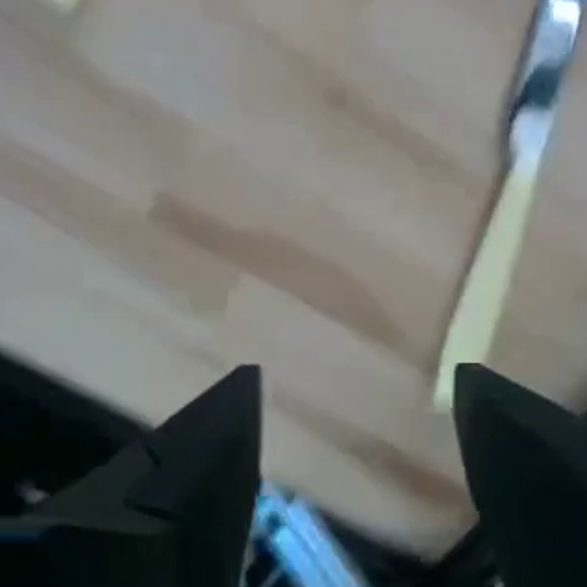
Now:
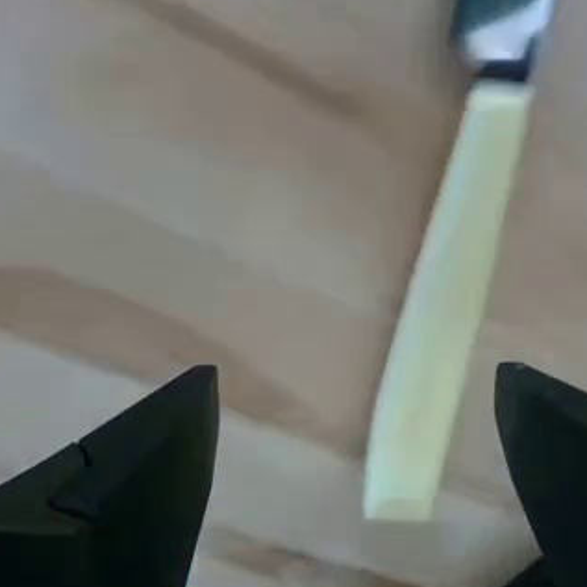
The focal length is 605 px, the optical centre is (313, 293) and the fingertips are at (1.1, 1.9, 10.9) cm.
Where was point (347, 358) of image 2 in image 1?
[433, 306]
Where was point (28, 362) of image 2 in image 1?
[257, 293]
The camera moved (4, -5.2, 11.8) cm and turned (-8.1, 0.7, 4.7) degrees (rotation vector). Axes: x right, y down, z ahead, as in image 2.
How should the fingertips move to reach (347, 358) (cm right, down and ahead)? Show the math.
Match in image 1: (433, 306)
Lens distortion: small
Without the rotation = (433, 306) rotated by (8.1, -0.7, -4.7) degrees = (423, 211)
Disparity in y = 211 - 358 = -147 px
Pixels from centre = 211 - 293 = -82 px
Depth = (focal length * move down - pixels from centre * move ahead) / disparity = (605 * (-5.2) - (-82) * 11.8) / (-147) = (-3146 - (-967.6)) / (-147) = -2178.4 / (-147) = 14.8 cm
Right of the camera = (x - centre x) * depth / focal length = (347 - 313) * 14.8 / 605 = 0.8 cm
Down from the camera = (y - centre y) * depth / focal length = (358 - 293) * 14.8 / 605 = 1.6 cm
Offset = (right, down, depth) - fingertips = (0.8, 1.6, 14.8) - (1.1, 1.9, 10.9) = (-0.3, -0.3, 3.9) cm
Would the fingertips close on that exact spot? no
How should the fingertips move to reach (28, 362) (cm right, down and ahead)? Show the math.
Match in image 1: (257, 293)
Lens distortion: small
Without the rotation = (257, 293) rotated by (8.1, -0.7, -4.7) degrees = (246, 212)
Disparity in x = 246 - 28 = 218 px
Pixels from centre = 246 - 313 = -67 px
Depth = (focal length * move right - pixels from centre * move ahead) / disparity = (605 * 4 - (-67) * 11.8) / 218 = (2420 - (-790.6)) / 218 = 3210.6 / 218 = 14.7 cm
Right of the camera = (x - centre x) * depth / focal length = (28 - 313) * 14.7 / 605 = -6.9 cm
Down from the camera = (y - centre y) * depth / focal length = (362 - 293) * 14.7 / 605 = 1.7 cm
Offset = (right, down, depth) - fingertips = (-6.9, 1.7, 14.7) - (1.1, 1.9, 10.9) = (-8.0, -0.2, 3.8) cm
Would the fingertips close on that exact spot? no
